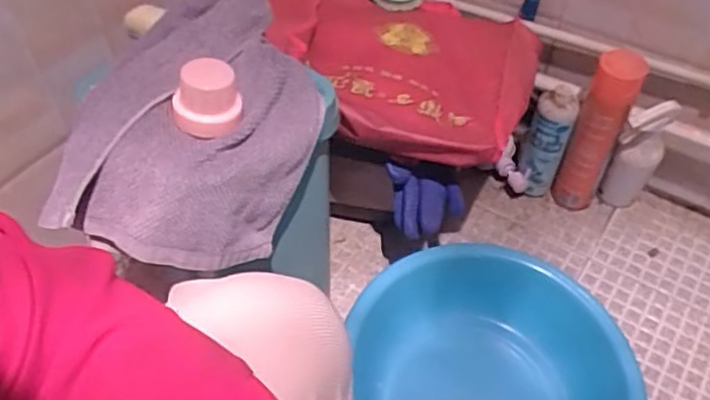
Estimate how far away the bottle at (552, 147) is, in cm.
95.7
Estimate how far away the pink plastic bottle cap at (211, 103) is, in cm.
55.2
